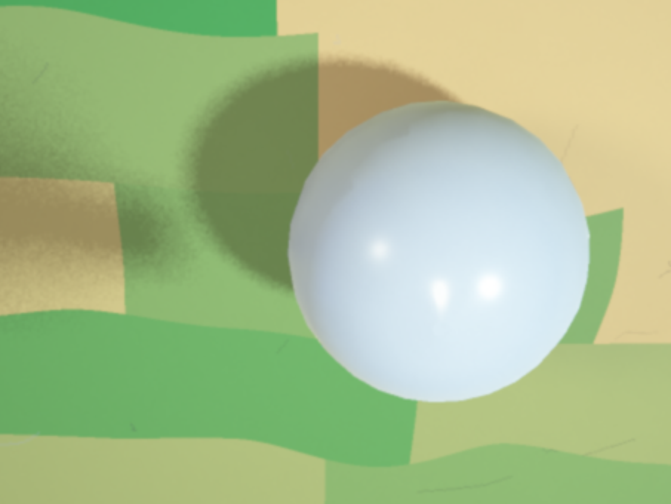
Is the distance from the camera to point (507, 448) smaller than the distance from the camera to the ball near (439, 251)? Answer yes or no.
no
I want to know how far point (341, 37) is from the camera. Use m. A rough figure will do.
0.17m
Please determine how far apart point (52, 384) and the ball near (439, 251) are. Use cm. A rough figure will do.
13cm
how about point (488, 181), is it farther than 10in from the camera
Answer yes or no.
no
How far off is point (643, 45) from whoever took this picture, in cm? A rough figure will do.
16cm
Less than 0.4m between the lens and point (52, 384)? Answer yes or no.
yes
